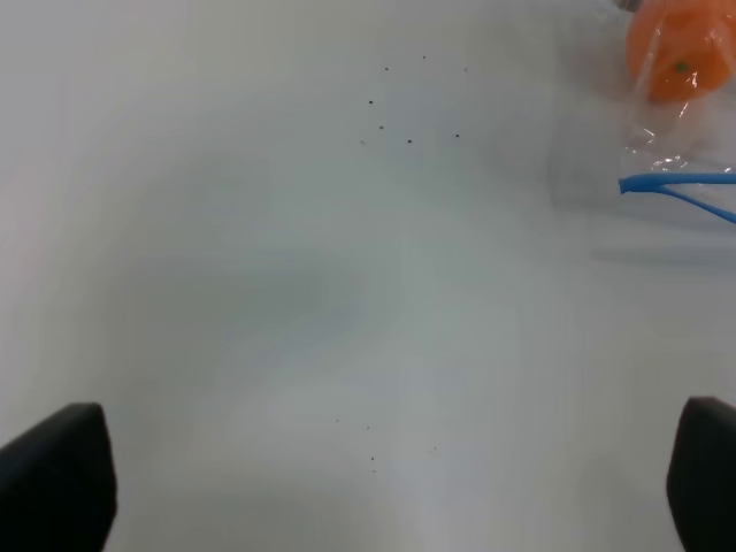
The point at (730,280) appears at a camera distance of 418mm.
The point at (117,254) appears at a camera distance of 435mm.
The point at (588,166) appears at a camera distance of 465mm.
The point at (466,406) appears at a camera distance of 379mm.
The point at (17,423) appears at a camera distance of 378mm.
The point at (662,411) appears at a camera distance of 375mm.
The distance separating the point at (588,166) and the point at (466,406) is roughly 191mm.
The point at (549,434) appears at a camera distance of 370mm.
